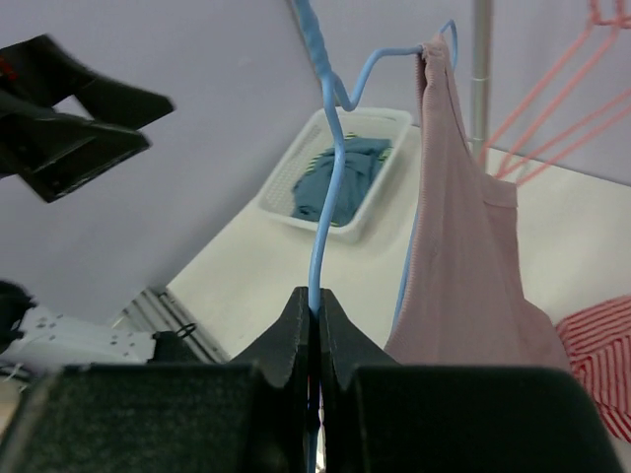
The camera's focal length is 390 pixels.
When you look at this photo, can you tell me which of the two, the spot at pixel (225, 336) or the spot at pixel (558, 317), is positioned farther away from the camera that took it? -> the spot at pixel (225, 336)
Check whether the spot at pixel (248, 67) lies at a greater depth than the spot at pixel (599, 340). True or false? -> true
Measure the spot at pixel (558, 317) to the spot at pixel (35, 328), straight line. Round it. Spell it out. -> thirty-one inches
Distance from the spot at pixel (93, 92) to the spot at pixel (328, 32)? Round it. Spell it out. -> twenty-eight inches
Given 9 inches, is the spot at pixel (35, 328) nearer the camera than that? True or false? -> false
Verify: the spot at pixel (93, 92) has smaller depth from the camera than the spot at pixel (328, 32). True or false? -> true
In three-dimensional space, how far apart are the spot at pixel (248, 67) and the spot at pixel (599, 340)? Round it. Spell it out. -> thirty-four inches
